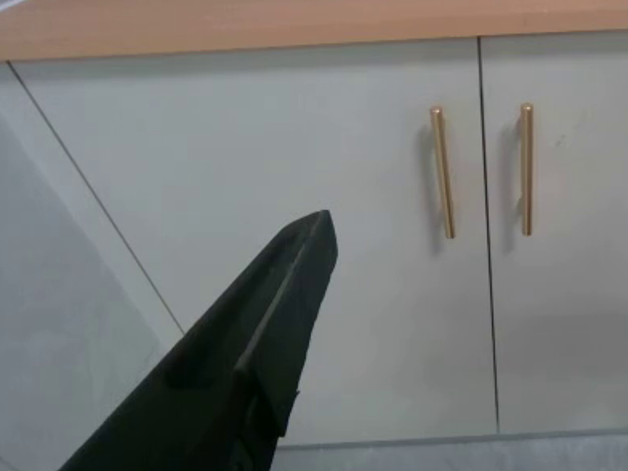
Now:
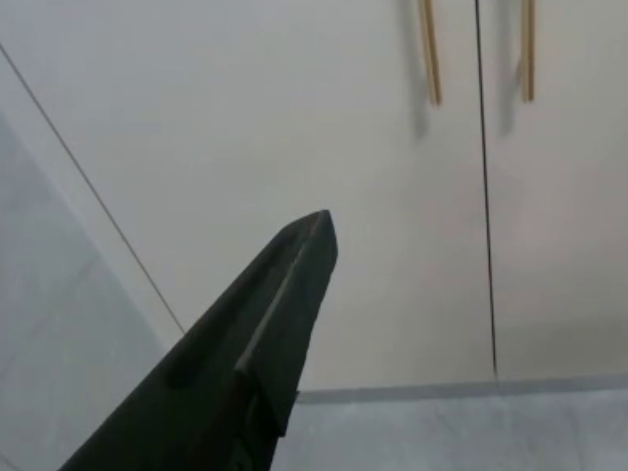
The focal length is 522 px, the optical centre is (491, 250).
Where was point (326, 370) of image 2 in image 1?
[348, 426]
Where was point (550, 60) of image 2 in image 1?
[545, 199]
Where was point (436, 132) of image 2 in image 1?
[449, 250]
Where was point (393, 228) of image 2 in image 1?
[411, 319]
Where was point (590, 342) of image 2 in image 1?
[581, 401]
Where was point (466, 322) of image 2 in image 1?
[473, 387]
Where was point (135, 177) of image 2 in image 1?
[195, 285]
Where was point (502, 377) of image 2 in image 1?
[504, 430]
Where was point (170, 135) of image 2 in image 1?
[227, 255]
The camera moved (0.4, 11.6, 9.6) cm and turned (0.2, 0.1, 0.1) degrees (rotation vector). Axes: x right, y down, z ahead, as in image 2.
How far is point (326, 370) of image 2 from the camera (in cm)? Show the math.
In image 1: (348, 426)
Lens distortion: small
Without the rotation = (348, 426) rotated by (-0.2, -0.1, -0.1) degrees = (347, 428)
Disparity in y = 428 - 370 = 58 px
Pixels from centre = 428 - 250 = 178 px
Depth = (focal length * move down - pixels from centre * move ahead) / disparity = (522 * 11.6 - 178 * 9.6) / 58 = (6055.2 - 1708.8) / 58 = 4346.4 / 58 = 74.9 cm
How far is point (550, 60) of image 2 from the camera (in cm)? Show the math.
In image 1: (545, 199)
Lens distortion: small
Without the rotation = (545, 199) rotated by (-0.2, -0.1, -0.1) degrees = (544, 201)
Disparity in y = 201 - 60 = 141 px
Pixels from centre = 201 - 250 = -49 px
Depth = (focal length * move down - pixels from centre * move ahead) / disparity = (522 * 11.6 - (-49) * 9.6) / 141 = (6055.2 - (-470.4)) / 141 = 6525.6 / 141 = 46.3 cm
